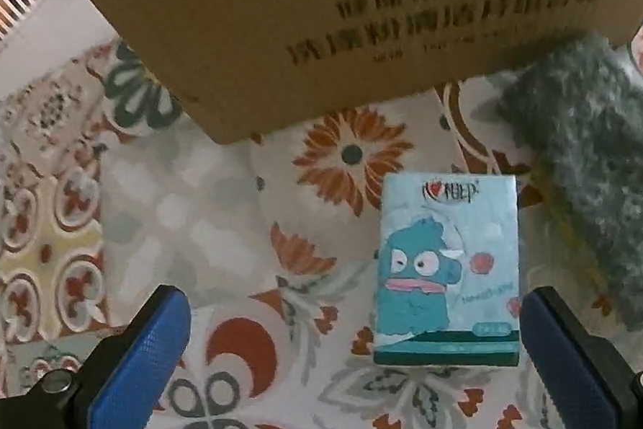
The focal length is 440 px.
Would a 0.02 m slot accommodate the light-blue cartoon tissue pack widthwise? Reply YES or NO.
NO
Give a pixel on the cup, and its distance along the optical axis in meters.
not in this picture
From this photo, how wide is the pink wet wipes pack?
not found
